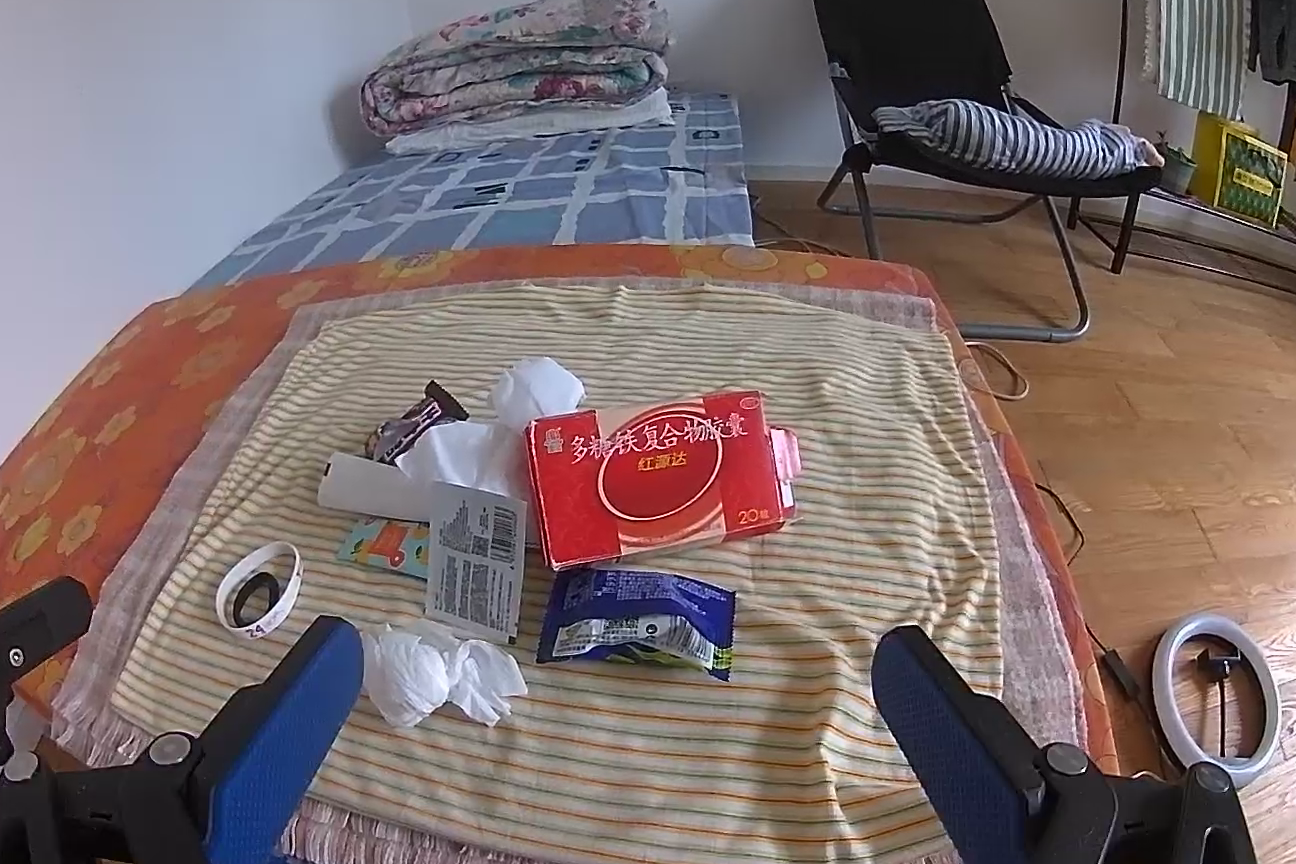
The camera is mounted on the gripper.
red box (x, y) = (659, 478)
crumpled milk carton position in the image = no crumpled milk carton in this image
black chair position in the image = (939, 78)
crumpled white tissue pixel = (434, 673)
